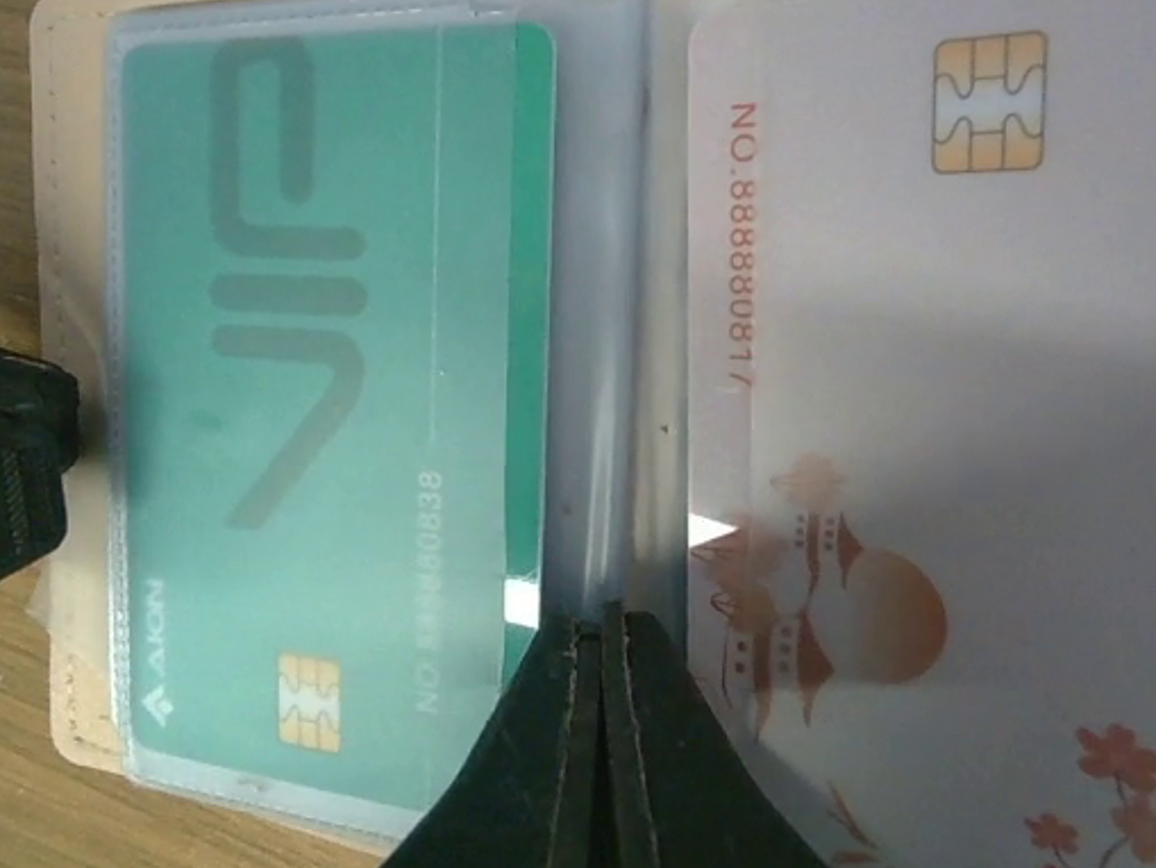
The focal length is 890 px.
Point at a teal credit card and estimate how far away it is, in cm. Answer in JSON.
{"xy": [330, 196], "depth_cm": 9.5}
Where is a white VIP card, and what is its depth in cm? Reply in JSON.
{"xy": [1007, 207], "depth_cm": 7.3}
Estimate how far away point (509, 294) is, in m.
0.090
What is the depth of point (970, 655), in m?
0.077
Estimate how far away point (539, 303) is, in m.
0.089
